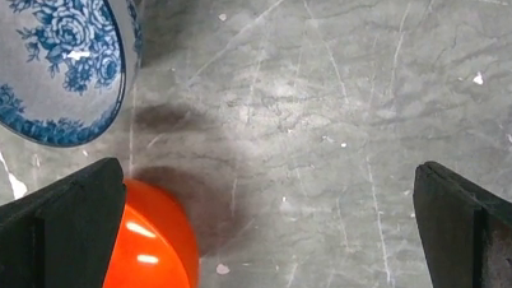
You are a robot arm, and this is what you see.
How far from the tips of my gripper is the blue-and-white floral bowl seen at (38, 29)? Give it in m. 0.214 m
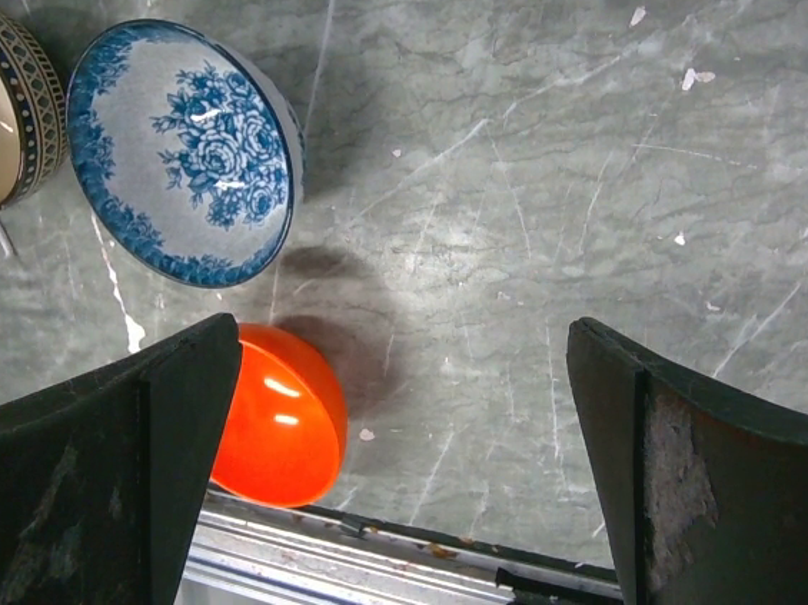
How far from the tips of my gripper is the cream brown-rimmed bowl seen at (23, 155)? Give it in m. 0.233 m
